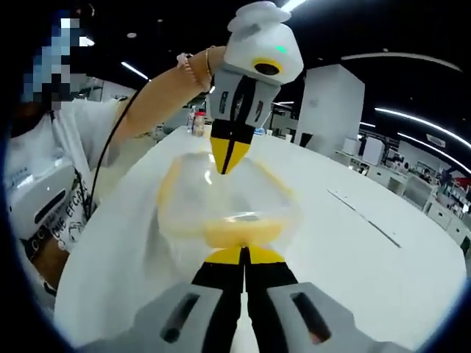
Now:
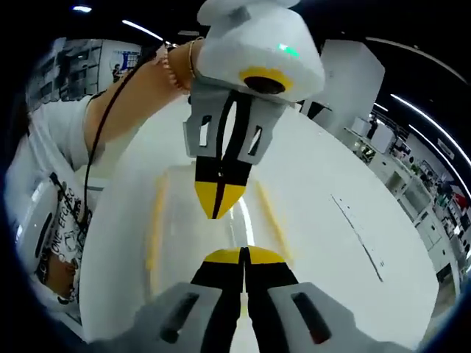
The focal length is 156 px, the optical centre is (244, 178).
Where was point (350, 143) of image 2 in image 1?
[344, 162]
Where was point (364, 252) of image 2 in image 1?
[373, 227]
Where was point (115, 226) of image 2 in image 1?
[125, 203]
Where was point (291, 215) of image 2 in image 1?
[290, 199]
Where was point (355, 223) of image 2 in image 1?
[355, 207]
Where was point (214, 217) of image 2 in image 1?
[224, 170]
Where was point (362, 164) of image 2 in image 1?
[355, 172]
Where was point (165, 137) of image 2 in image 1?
[171, 155]
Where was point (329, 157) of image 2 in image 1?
[321, 167]
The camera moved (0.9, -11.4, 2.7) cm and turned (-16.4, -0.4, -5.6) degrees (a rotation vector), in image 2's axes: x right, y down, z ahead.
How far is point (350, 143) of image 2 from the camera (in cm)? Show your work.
Match in image 1: (344, 162)
Lens distortion: too large to triangulate
Estimated depth ~ 243.8 cm
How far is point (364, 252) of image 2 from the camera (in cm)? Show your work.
Match in image 1: (373, 227)
Lens distortion: too large to triangulate
Estimated depth ~ 25.8 cm
